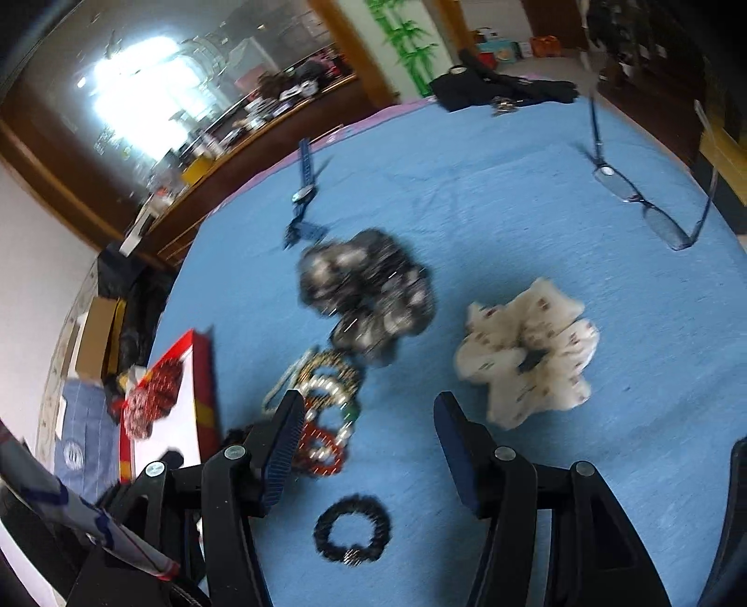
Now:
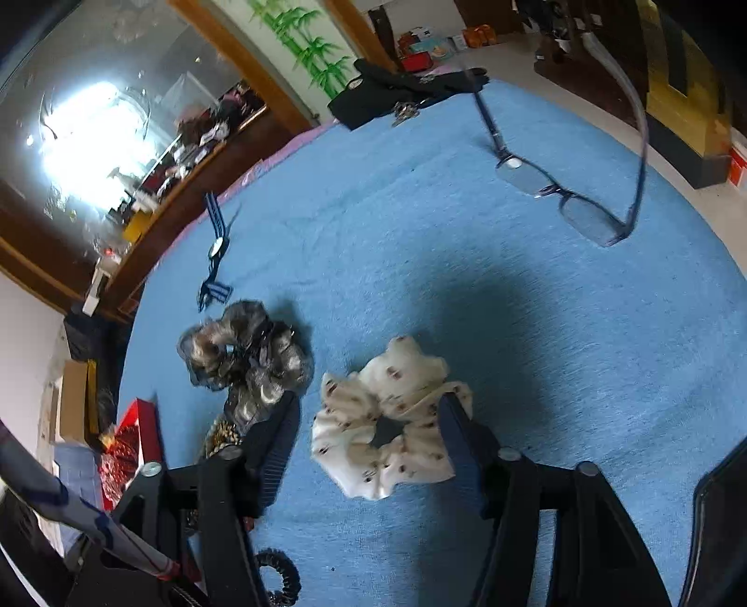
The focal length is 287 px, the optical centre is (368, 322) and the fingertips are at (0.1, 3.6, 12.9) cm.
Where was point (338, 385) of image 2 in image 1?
[497, 309]
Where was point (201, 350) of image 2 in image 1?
[325, 268]
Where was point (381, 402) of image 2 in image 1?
[528, 330]
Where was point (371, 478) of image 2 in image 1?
[522, 397]
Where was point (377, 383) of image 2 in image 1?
[527, 312]
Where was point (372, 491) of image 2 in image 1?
[517, 414]
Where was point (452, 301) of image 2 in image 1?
[566, 266]
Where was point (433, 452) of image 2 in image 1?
[571, 377]
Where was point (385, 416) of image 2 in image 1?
[534, 342]
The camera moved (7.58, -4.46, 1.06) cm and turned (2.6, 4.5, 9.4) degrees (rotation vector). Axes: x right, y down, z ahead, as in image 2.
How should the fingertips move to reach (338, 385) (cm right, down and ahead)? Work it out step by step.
Same point in image 1: (497, 309)
Lens distortion: small
Corrected for the turn = (497, 309) rotated by (-2.6, -4.5, -9.4) degrees = (468, 304)
Shift in x = 468 − 338 = 130 px
Pixels from centre = 468 − 368 = 100 px
Depth = (focal length × move right − pixels from centre × move ahead) ÷ shift = (287 × 7.58 − 100 × 1.06) ÷ 130 = (2175.46 − 106) ÷ 130 = 2069.46 ÷ 130 = 15.9 cm
Right of the camera = (x − centre x) × depth ÷ focal length = (338 − 368) × 15.9 ÷ 287 = -1.7 cm
Down from the camera = (y − centre y) × depth ÷ focal length = (385 − 322) × 15.9 ÷ 287 = 3.5 cm
From the fingertips = (right, down, depth) − fingertips = (-1.7, 3.5, 15.9) − (0.1, 3.6, 12.9) = (-1.8, -0.1, 3.0) cm
Between the fingers? no
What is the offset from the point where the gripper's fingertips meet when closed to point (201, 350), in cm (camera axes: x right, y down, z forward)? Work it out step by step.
Same point in image 1: (325, 268)
Lens distortion: too large to triangulate
Depth by eye ≈ 19.3 cm
Right of the camera ≈ -12.8 cm
Down from the camera ≈ 2.1 cm
From the fingertips = (right, down, depth) − fingertips = (-12.8, 2.1, 19.3) − (0.1, 3.6, 12.9) = (-12.9, -1.5, 6.4) cm
Between the fingers? no
